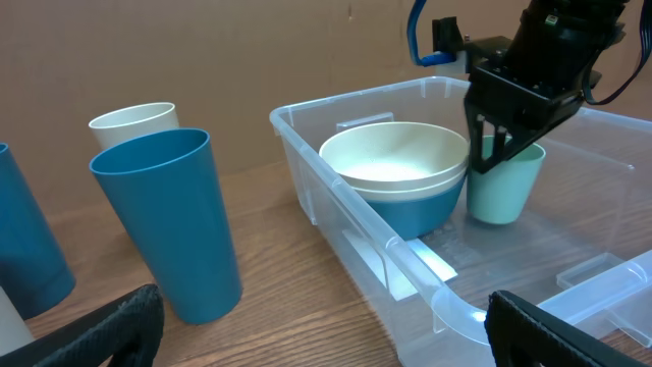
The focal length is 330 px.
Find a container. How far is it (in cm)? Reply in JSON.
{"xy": [568, 256], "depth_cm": 33.2}
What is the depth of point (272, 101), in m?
0.577
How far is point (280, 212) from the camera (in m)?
0.472
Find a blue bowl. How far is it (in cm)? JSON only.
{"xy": [415, 217], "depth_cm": 34.0}
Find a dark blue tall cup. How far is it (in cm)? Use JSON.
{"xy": [155, 173], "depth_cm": 23.0}
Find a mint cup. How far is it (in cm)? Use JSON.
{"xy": [499, 189], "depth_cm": 34.6}
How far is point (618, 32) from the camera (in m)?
0.226
